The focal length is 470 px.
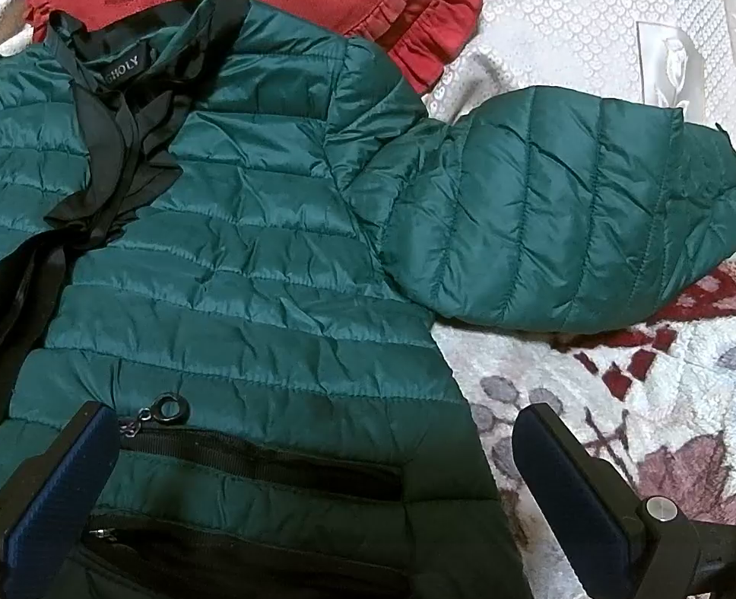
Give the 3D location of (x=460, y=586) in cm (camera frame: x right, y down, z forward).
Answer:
(4.1, 11.7, 16.5)

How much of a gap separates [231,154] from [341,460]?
0.29 meters

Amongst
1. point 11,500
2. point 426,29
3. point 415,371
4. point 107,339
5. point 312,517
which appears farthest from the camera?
point 426,29

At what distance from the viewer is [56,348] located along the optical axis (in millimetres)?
196

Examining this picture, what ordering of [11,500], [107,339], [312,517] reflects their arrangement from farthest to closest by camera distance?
1. [107,339]
2. [312,517]
3. [11,500]

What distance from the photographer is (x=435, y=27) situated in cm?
41.6

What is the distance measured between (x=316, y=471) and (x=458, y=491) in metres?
0.07

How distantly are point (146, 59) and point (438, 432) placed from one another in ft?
1.27

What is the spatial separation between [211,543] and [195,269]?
0.607 ft

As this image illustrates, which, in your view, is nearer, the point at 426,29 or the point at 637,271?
the point at 637,271

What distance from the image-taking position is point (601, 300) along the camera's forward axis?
327 mm

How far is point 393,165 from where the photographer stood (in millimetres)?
377

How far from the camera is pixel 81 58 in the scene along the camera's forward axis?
0.36 meters

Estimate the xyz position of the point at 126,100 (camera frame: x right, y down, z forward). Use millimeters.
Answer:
(-228, -191, 377)

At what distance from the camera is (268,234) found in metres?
0.34

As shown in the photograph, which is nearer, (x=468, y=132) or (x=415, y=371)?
(x=415, y=371)

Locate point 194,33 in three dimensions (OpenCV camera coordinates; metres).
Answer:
(-0.147, -0.233, 0.342)

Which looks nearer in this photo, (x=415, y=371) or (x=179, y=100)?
(x=415, y=371)

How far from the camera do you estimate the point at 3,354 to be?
0.18 m

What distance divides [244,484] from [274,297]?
0.437ft

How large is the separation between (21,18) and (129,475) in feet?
2.02

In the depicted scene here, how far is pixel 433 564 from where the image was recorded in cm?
17.0

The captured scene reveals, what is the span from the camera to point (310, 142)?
0.39m
